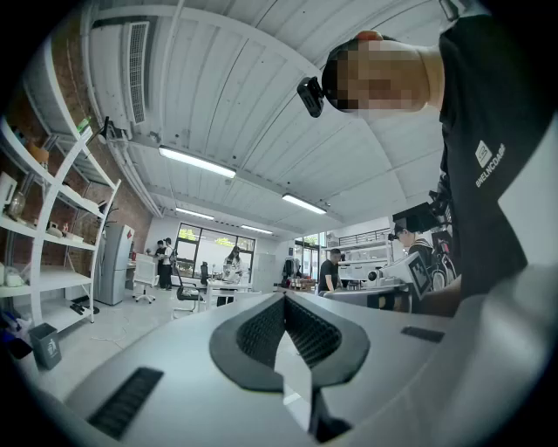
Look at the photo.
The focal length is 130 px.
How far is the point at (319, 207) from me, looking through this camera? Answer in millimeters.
About 2767 mm from the camera.
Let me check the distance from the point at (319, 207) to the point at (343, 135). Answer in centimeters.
Somewhere around 152.0 cm.
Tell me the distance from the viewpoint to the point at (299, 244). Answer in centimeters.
It's about 565.5 cm away.
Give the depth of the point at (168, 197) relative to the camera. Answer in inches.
That's 115.7 in.
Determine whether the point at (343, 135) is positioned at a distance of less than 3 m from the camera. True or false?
true
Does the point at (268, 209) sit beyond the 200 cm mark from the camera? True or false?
true
